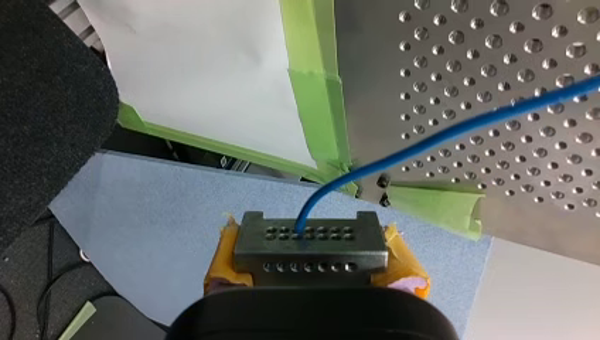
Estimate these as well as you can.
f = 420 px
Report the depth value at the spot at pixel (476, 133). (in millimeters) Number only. 301
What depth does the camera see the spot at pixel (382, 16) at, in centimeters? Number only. 26.1
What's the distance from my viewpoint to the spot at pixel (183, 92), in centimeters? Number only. 43.6
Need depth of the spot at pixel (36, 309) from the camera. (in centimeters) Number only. 71.5
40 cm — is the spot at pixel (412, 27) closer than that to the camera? yep
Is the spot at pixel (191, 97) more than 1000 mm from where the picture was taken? nope
